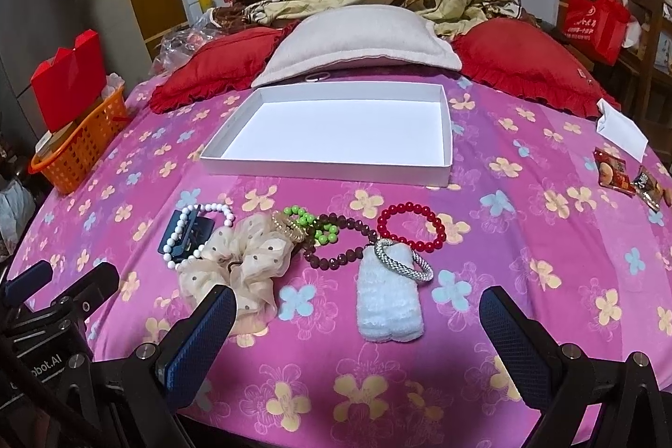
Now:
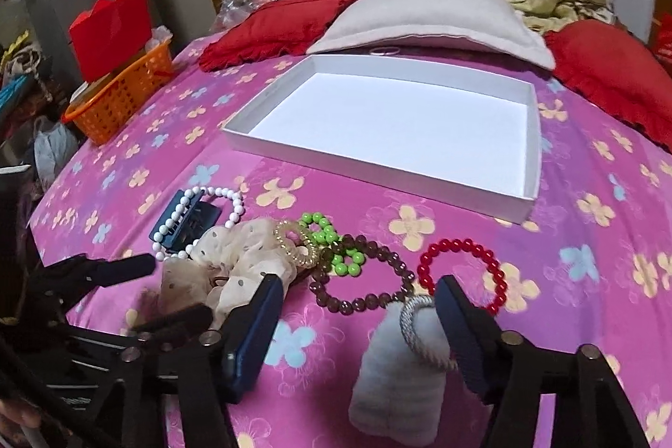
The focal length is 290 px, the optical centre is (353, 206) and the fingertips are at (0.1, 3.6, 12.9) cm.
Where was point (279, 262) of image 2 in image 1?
[280, 238]
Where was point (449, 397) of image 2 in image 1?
[424, 305]
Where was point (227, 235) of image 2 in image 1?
[232, 231]
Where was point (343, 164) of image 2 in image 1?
[306, 168]
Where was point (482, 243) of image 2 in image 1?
[419, 203]
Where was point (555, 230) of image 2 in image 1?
[474, 186]
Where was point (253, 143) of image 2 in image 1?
[228, 165]
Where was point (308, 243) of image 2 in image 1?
[294, 226]
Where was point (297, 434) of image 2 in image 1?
[322, 366]
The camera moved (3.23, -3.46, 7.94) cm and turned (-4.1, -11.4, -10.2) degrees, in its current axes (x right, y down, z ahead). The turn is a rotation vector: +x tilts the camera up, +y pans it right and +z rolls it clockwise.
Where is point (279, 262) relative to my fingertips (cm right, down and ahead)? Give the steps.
Match in image 1: (280, 238)
Lens distortion: small
With the camera's turn undone = (280, 238) rotated by (4.1, 11.4, 10.2) degrees = (337, 209)
Shift in x = 337 - 279 = 58 px
Pixels from centre = 337 - 353 = -16 px
Depth = (focal length · move right - pixels from centre · move ahead) / shift = (290 · 3.23 - (-16) · 7.94) / 58 = (936.7 - (-127.04)) / 58 = 1063.74 / 58 = 18.3 cm
Right of the camera ≈ -4.8 cm
Down from the camera ≈ 3.7 cm
Offset = (right, down, depth) - fingertips = (-4.8, 3.7, 18.3) - (0.1, 3.6, 12.9) = (-4.9, 0.1, 5.4) cm
Would the fingertips close on that exact spot? no
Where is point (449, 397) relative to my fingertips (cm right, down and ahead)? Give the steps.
Match in image 1: (424, 305)
Lens distortion: too large to triangulate
Estimated depth ≈ 14.4 cm
Right of the camera ≈ 6.0 cm
Down from the camera ≈ 11.8 cm
Offset = (right, down, depth) - fingertips = (6.0, 11.8, 14.4) - (0.1, 3.6, 12.9) = (5.9, 8.2, 1.5) cm
Would the fingertips close on that exact spot? no
